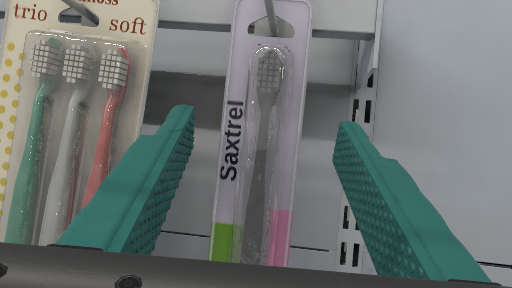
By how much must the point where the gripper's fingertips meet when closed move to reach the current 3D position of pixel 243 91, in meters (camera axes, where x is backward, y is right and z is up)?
(-0.004, -0.012, 0.023)

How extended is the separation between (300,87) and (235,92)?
3.5 centimetres

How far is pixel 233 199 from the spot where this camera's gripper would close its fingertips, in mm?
40

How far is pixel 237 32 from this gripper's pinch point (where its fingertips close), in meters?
0.06

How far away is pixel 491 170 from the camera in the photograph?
0.28 m

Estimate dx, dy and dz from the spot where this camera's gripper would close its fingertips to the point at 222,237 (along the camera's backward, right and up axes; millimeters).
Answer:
(-5, -23, -56)

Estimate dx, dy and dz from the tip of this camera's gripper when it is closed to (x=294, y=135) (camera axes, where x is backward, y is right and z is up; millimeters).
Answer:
(-1, 16, -1)

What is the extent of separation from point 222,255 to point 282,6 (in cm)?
13.9

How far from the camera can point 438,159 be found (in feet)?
0.93

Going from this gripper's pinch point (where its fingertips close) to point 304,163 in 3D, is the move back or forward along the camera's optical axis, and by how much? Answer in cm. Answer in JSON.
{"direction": "forward", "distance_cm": 8.6}

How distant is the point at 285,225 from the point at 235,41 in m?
0.10

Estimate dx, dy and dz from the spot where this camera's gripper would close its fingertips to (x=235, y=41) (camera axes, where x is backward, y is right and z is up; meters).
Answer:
(-0.004, -0.016, 0.051)

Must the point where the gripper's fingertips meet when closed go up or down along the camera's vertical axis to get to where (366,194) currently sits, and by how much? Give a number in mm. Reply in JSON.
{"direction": "down", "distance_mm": 25}

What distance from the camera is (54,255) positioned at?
0.07 meters

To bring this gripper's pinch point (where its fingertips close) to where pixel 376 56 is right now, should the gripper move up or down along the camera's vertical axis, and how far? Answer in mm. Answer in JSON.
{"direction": "up", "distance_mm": 46}

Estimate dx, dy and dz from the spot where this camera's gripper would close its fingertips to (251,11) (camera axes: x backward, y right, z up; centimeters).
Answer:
(-0.3, -0.7, 6.7)

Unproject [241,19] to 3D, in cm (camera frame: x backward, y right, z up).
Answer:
(-21.2, -0.8, 6.8)

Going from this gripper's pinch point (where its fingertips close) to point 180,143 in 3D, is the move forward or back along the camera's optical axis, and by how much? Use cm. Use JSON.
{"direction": "back", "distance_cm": 4.4}

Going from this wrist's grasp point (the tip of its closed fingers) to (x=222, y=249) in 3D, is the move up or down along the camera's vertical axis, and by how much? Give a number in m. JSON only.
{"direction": "down", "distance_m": 0.063}

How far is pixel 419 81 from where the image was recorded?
0.945 feet
